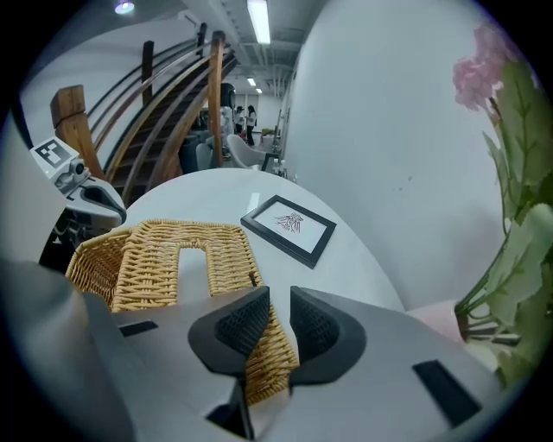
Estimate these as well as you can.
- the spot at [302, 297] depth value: 0.084 m.
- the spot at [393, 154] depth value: 0.204 m.
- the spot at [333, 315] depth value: 0.060 m.
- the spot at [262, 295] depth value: 0.089 m.
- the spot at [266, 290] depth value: 0.096 m.
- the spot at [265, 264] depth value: 0.194 m.
